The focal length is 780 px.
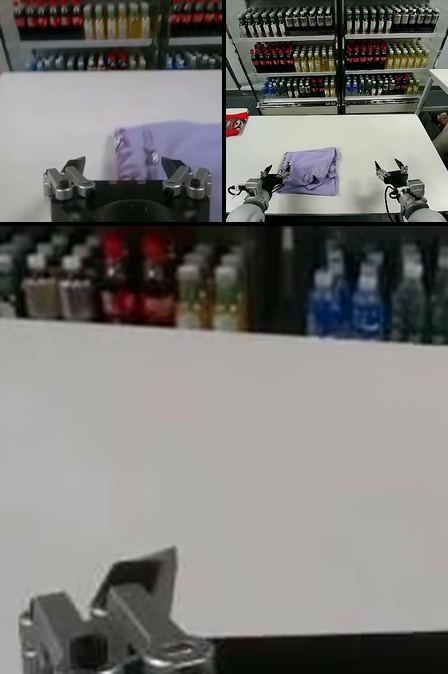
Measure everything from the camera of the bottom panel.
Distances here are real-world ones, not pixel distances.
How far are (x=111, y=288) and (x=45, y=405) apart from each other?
989 mm

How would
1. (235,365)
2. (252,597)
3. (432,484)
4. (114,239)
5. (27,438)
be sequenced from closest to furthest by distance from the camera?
(252,597) → (432,484) → (27,438) → (235,365) → (114,239)

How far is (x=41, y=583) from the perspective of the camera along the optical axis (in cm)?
38.5

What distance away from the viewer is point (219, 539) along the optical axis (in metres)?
0.406

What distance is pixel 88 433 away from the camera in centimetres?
50.6

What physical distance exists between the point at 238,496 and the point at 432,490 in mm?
111

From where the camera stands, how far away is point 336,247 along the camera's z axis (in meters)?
1.526

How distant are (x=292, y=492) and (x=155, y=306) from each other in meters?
1.102

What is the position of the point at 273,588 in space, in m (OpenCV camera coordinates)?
(0.024, 0.066, 0.371)

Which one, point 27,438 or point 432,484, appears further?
point 27,438

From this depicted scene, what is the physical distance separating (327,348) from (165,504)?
230 millimetres

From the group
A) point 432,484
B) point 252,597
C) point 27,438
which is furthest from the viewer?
point 27,438

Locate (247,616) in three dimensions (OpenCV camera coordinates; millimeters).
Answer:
(12, 76, 357)

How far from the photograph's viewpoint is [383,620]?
347mm

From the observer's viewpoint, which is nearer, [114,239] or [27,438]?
[27,438]

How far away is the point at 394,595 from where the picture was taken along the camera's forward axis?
1.187ft

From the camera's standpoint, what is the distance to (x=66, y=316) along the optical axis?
1.516 meters

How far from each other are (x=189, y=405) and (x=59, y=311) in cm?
105.9

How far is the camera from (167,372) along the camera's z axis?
576mm

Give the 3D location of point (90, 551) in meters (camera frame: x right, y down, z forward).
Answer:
(-0.065, 0.050, 0.404)

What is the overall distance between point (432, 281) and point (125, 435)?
1069 mm

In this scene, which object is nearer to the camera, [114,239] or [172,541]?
[172,541]

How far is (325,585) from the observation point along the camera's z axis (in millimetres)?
370
